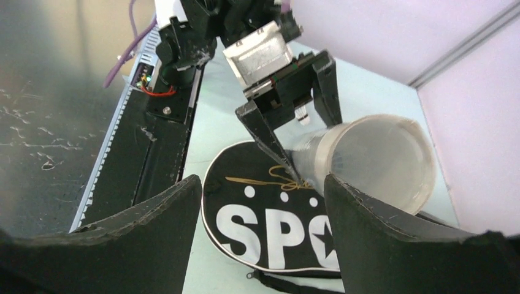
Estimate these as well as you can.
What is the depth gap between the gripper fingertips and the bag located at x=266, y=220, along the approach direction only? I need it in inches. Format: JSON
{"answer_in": 4.5}
